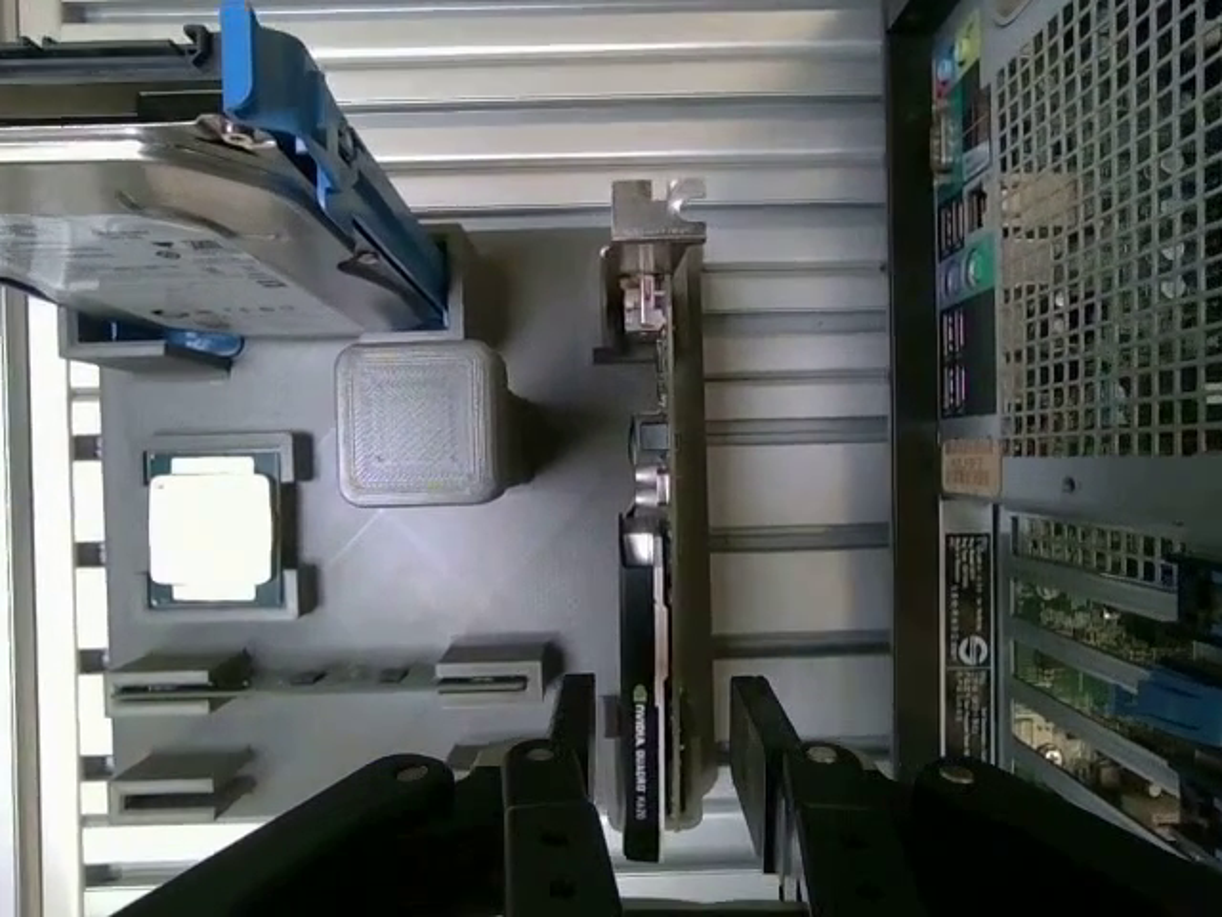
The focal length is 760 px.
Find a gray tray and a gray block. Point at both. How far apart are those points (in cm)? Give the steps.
Gray tray: pixel (556, 575), depth ≈ 27.0 cm
Gray block: pixel (422, 423), depth ≈ 13.1 cm
Difference in the image plane ≈ 4.8 cm
Depth difference = 27.0 − 13.1 = 13.9 cm
Distance = √(difference in the image plane² + depth difference²) = √(4.8² + 13.9²) = 14.7 cm
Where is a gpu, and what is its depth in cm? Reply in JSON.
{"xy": [659, 575], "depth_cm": 19.5}
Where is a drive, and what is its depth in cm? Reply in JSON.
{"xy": [193, 237], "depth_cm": 16.0}
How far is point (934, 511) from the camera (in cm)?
25.7
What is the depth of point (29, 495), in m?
0.276
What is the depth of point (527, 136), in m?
0.275
